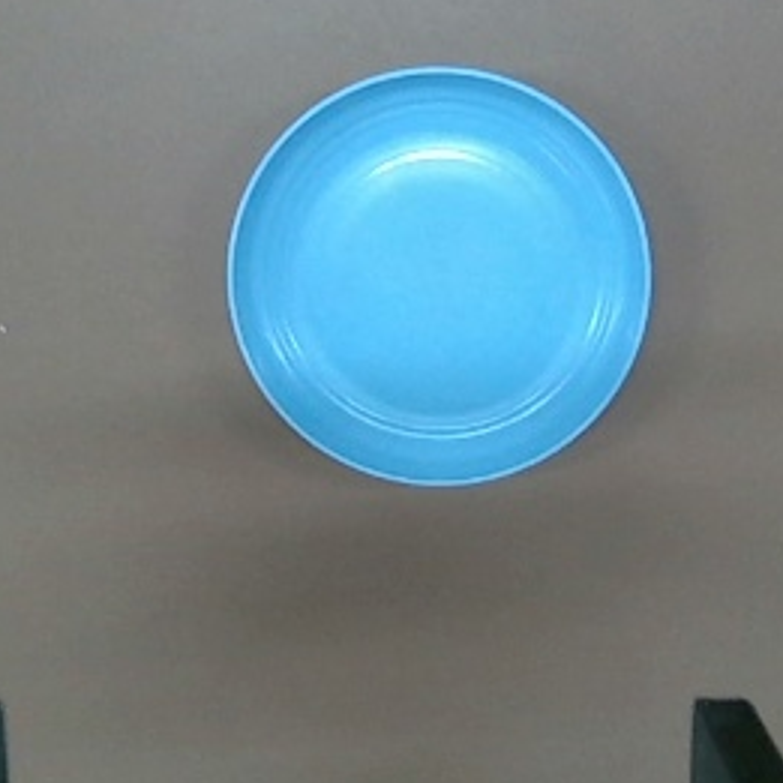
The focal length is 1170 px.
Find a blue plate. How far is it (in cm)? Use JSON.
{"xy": [439, 250], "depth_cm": 55.5}
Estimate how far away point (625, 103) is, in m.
0.553
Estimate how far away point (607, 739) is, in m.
0.601
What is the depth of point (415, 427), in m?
0.564
